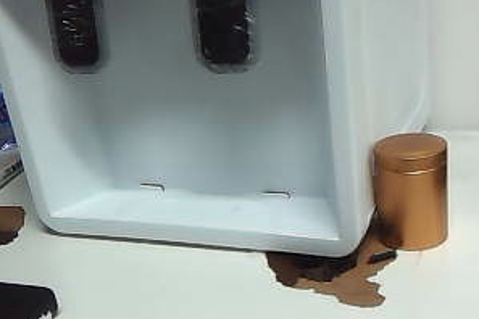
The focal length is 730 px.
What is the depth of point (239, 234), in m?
0.483
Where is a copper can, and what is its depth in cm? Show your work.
Position in the image: (408, 174)
Opposite edges: (408, 134), (411, 248)
Span in the image = sqrt((411 - 408)^2 + (248 - 134)^2) = 114 px
Actual span: about 7.4 cm
Depth = focal length * actual span / span in the image = 730 * 7.4 / 114 = 47.4 cm
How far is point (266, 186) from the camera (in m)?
0.509
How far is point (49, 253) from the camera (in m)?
0.524
